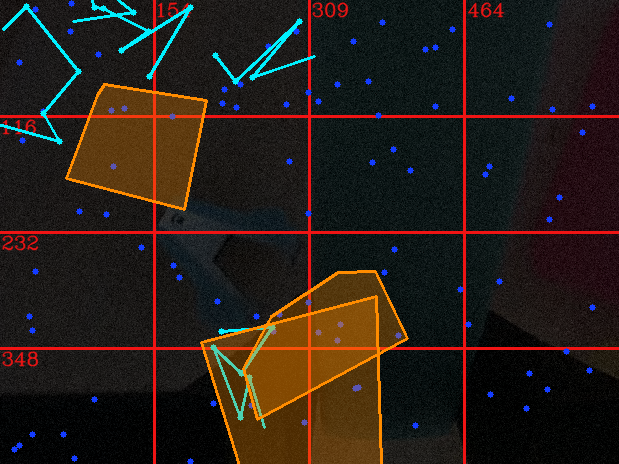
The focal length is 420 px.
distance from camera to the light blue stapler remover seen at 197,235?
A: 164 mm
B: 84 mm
A
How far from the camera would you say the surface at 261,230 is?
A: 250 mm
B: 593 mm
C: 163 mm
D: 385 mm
C
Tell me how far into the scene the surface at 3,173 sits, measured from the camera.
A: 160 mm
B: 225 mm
A
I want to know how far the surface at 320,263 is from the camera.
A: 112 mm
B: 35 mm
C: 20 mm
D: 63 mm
D
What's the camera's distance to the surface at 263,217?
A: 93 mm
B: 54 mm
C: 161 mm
C
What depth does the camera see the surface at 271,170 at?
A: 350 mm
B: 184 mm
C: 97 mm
B
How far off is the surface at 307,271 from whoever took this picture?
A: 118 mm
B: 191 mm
B
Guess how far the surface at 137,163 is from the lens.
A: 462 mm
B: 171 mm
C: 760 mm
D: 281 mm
B
